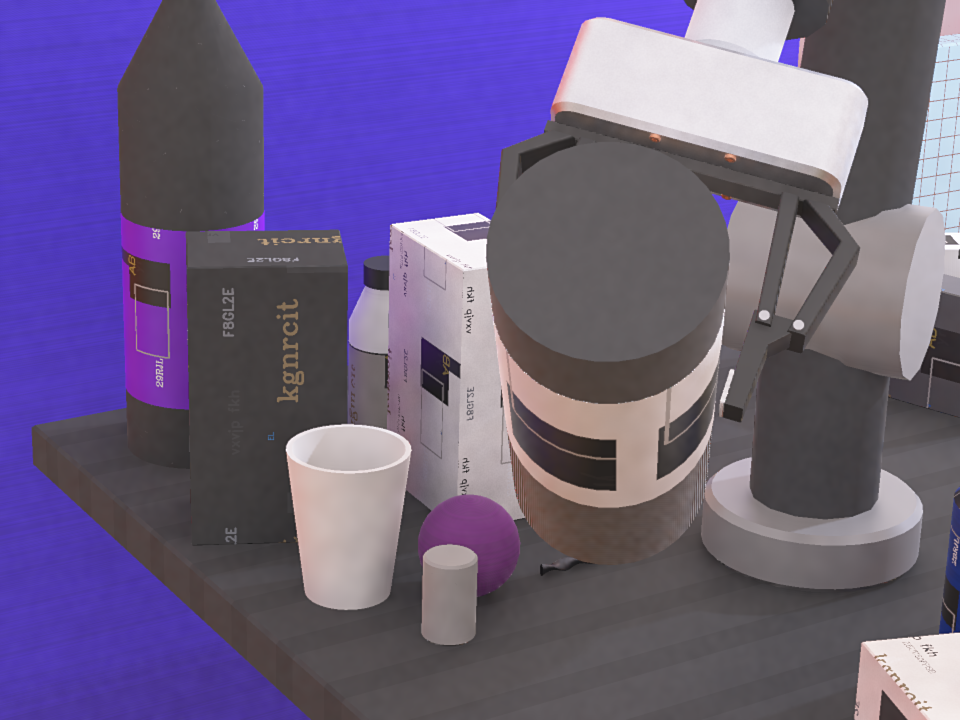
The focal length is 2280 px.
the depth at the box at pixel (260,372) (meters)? 1.28 meters
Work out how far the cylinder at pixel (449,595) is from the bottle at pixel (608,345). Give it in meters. 0.42 meters
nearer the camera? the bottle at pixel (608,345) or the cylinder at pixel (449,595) The bottle
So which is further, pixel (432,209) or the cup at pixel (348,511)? Pixel (432,209)
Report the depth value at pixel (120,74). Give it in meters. 1.57 meters
